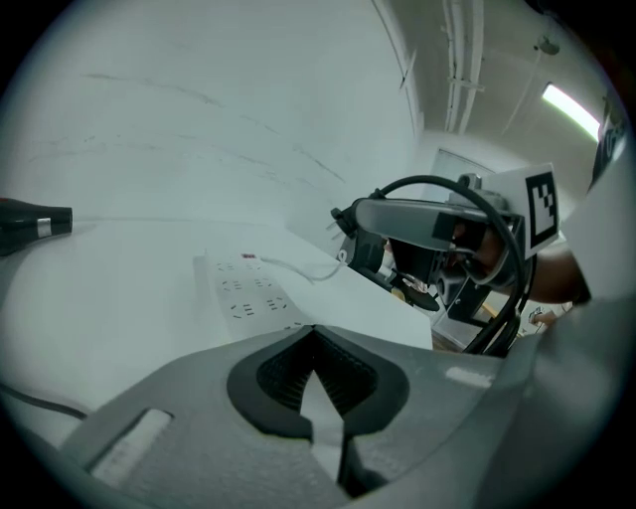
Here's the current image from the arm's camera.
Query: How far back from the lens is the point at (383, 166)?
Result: 1.073 meters.
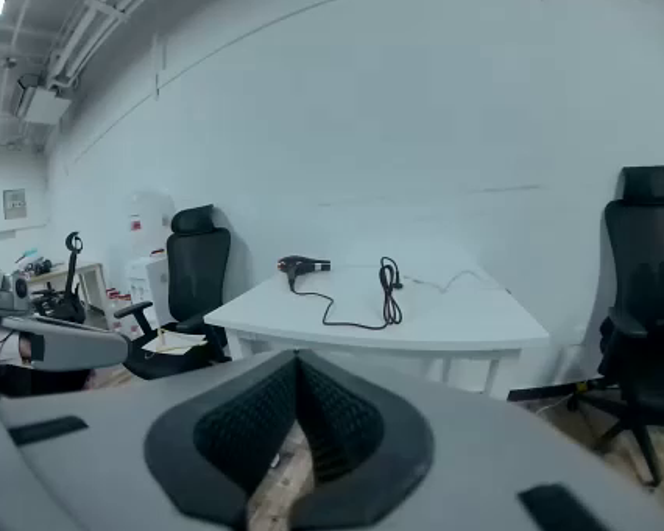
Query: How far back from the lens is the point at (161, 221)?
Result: 1.337 meters.
